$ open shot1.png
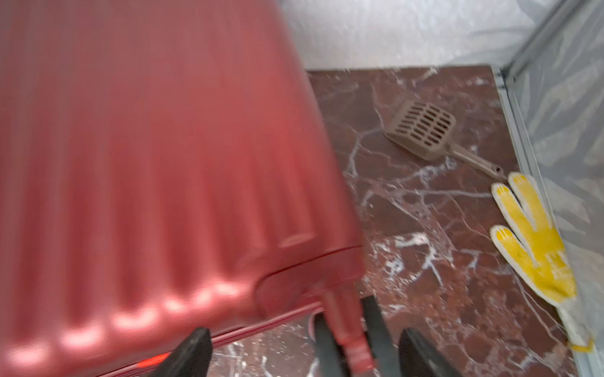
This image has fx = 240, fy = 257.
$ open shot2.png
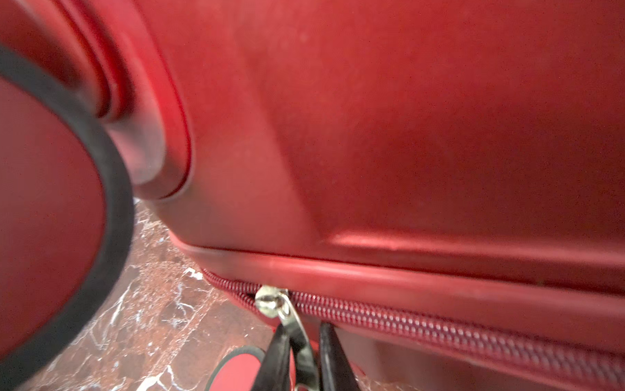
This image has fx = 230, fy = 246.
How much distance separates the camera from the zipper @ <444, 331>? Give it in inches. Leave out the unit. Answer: 2.8
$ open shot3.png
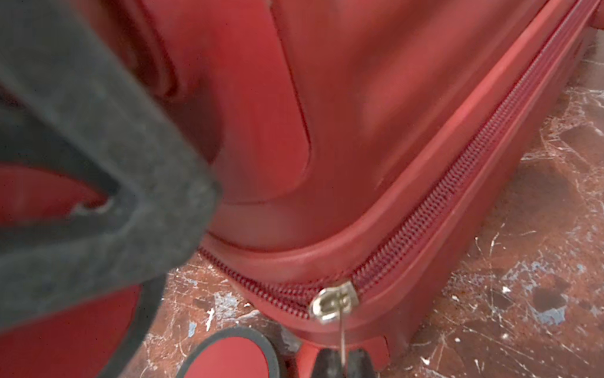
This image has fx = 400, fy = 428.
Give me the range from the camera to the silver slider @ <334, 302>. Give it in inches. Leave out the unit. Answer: 4.5
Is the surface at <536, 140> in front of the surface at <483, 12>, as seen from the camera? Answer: no
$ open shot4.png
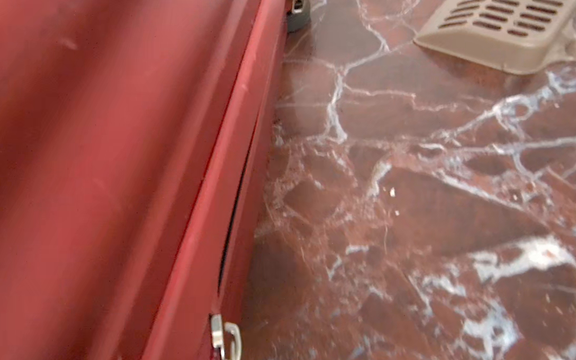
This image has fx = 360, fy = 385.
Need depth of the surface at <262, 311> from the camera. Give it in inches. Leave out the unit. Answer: 8.7
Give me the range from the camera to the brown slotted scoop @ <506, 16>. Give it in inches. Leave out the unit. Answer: 12.4
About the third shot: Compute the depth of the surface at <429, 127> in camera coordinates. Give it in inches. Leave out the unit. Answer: 4.1
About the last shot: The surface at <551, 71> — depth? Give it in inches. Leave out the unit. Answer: 12.2
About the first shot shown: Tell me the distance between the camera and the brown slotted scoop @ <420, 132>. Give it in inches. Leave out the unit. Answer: 16.3
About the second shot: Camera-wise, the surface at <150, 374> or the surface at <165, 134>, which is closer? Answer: surface at <165, 134>
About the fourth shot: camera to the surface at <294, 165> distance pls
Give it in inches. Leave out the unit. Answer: 11.1
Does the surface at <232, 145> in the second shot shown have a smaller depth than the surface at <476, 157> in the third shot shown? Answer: yes
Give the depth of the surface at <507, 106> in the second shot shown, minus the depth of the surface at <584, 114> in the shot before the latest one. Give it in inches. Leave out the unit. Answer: -9.6
